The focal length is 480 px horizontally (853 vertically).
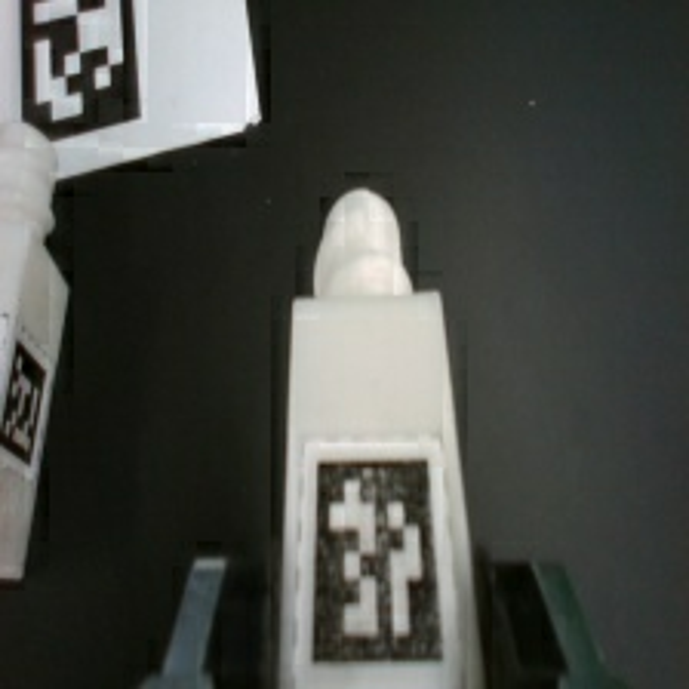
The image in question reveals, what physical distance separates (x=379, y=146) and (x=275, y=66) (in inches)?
2.10

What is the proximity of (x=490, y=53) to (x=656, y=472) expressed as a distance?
0.429 ft

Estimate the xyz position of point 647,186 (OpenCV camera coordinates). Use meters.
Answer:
(0.142, -0.041, 0.233)

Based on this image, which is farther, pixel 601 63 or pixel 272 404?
pixel 601 63

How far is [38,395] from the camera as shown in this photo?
0.18 metres

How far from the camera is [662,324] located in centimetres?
21.8

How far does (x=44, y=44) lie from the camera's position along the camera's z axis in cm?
21.8

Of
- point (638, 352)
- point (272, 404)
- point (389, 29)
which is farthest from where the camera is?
point (389, 29)

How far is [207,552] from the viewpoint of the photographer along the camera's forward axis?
0.18 metres

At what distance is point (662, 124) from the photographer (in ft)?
0.79

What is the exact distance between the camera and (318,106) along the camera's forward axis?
22.5 centimetres

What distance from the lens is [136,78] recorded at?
0.22 metres

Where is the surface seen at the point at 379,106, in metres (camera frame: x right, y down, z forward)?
(0.014, -0.062, 0.228)

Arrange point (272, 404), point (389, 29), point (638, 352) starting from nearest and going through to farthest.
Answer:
point (272, 404) → point (638, 352) → point (389, 29)

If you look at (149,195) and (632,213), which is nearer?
(149,195)

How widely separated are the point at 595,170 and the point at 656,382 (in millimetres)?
62

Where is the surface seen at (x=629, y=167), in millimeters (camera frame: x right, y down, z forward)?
(134, -46, 234)

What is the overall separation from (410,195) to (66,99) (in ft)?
0.50

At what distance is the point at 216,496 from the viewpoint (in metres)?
0.18

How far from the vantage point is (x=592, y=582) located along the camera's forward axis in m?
0.19

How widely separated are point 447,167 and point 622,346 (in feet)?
0.29

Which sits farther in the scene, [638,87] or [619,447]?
[638,87]

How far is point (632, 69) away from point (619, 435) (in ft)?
0.37
